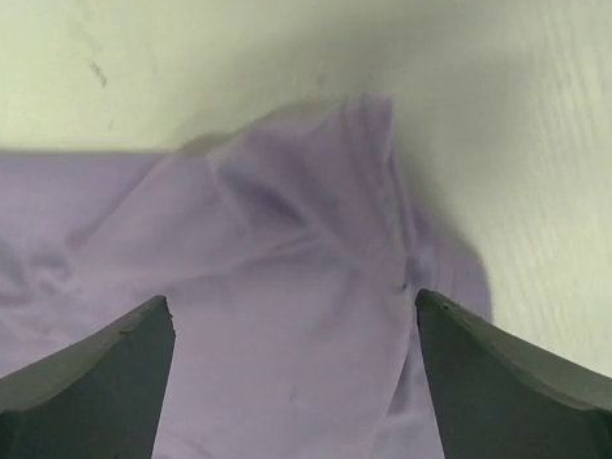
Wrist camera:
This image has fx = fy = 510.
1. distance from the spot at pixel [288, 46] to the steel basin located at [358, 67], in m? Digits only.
Steel basin not found.
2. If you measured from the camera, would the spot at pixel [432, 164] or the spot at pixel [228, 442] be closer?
spot at pixel [432, 164]
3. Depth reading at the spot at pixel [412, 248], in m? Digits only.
0.214
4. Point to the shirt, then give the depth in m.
[300, 237], 0.223 m
